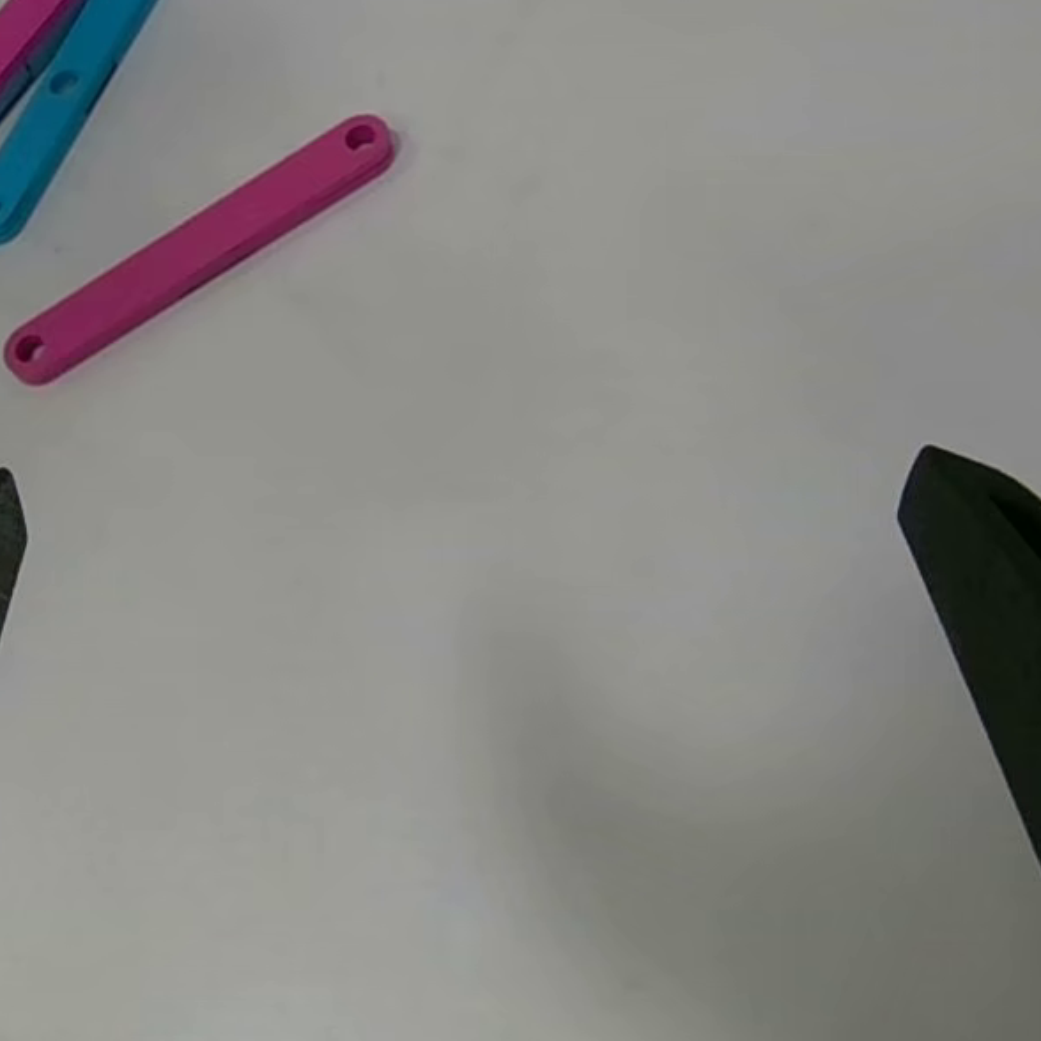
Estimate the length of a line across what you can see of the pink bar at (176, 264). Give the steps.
True size ≈ 12.7 cm
Endpoints: (10, 369), (389, 131)
Size in the image = √((389 - 10)² + (369 - 131)²) = 448 px
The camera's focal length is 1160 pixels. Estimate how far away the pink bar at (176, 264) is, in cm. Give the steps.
Depth = focal length × true size / size in the image = 1160 × 12.7 / 448 = 32.9 cm
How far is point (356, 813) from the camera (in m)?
0.26
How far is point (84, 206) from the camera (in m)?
0.35
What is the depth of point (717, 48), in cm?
32.5
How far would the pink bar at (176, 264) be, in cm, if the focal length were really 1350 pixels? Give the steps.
Depth = focal length × true size / size in the image = 1350 × 12.7 / 448 = 38.3 cm
